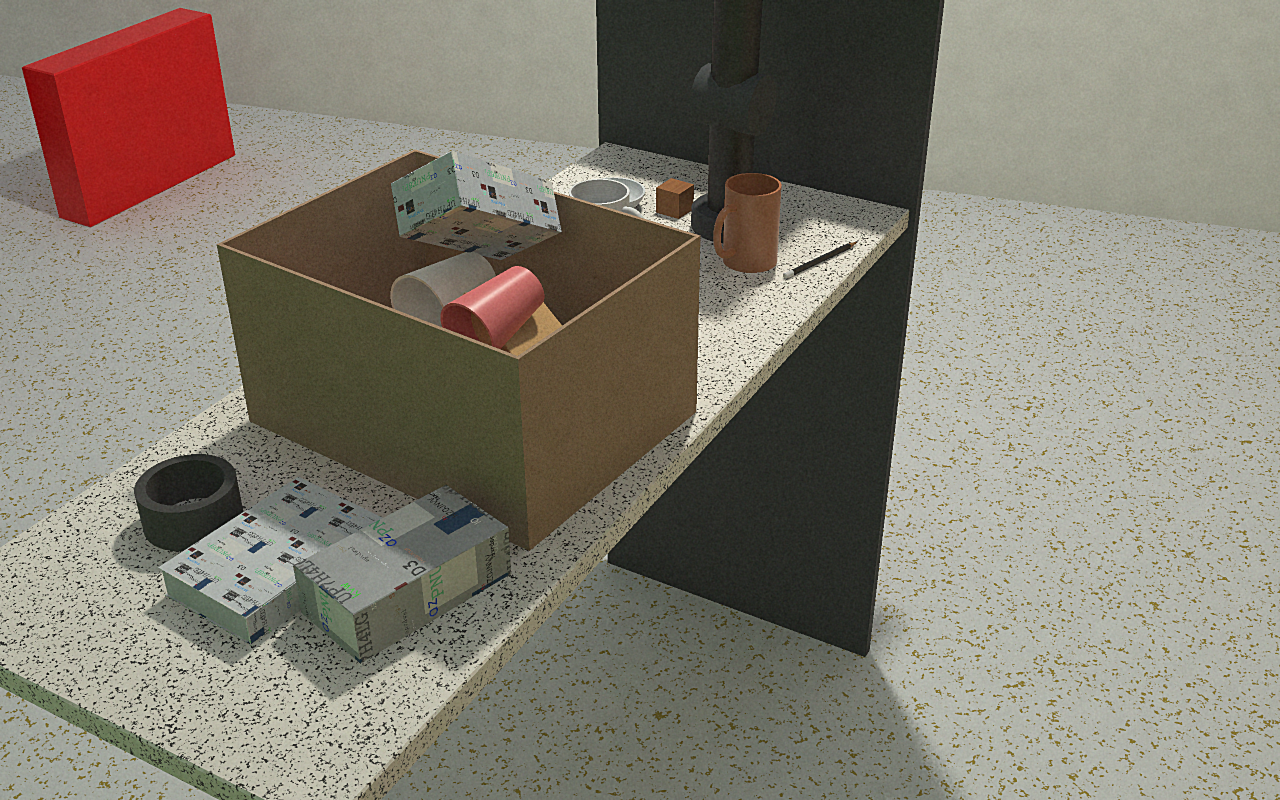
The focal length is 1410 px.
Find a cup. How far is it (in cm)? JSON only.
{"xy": [496, 306], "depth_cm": 138.9}
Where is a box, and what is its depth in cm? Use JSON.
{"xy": [475, 206], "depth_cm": 142.2}
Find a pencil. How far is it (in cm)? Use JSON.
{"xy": [818, 260], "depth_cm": 188.1}
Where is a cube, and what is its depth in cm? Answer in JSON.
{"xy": [674, 198], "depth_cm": 199.0}
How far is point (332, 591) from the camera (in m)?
1.244
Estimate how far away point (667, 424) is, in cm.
153.9
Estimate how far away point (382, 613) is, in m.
1.244
